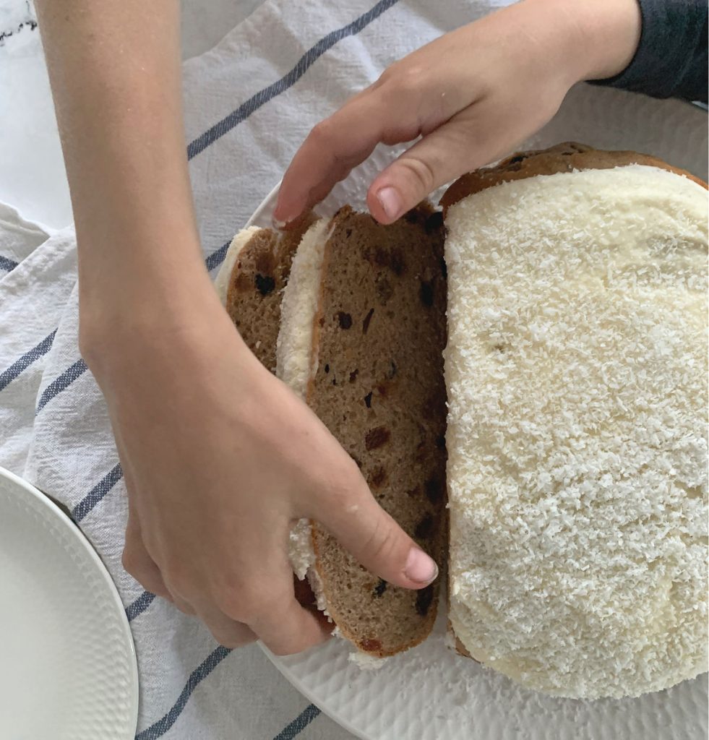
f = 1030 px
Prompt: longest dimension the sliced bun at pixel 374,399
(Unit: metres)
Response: 0.165

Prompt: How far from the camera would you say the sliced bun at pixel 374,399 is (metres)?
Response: 0.385

